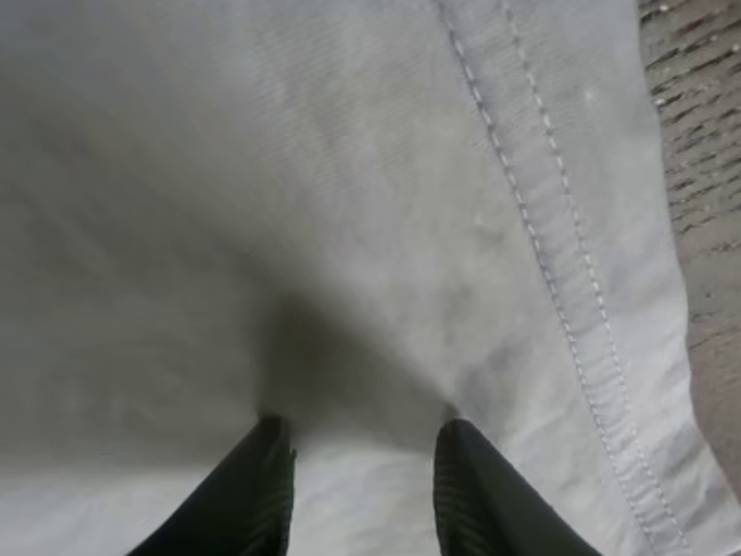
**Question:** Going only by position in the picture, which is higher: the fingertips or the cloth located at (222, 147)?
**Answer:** The cloth located at (222, 147)

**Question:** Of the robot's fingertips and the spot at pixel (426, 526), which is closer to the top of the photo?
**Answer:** The robot's fingertips

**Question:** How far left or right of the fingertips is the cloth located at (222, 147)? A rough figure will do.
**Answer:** Left by 15 millimeters

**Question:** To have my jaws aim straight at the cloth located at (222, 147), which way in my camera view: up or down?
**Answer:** Up

